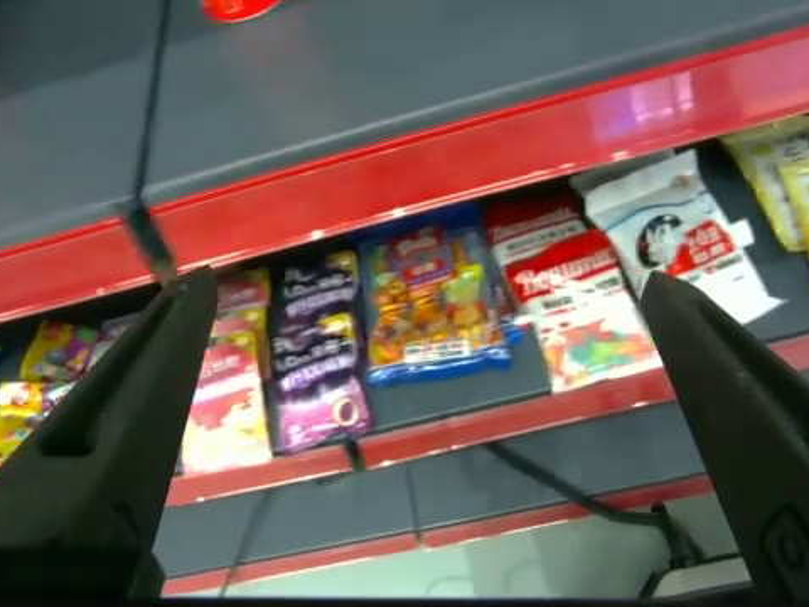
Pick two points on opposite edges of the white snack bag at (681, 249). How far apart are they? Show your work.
Real size ≈ 12.6 cm
Edges: (631, 279), (728, 222)
Size in pixels = sqrt((728 - 631)^2 + (279 - 222)^2) = 113 px
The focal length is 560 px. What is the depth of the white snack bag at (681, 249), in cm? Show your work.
Distance from the camera = focal length * real size / size in pixels = 560 * 12.6 / 113 = 62.4 cm
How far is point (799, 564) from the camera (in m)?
0.080
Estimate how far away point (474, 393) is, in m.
0.624
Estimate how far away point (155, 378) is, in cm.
9.4
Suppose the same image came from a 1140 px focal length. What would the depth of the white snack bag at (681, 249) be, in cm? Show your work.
Distance from the camera = focal length * real size / size in pixels = 1140 * 12.6 / 113 = 127.1 cm
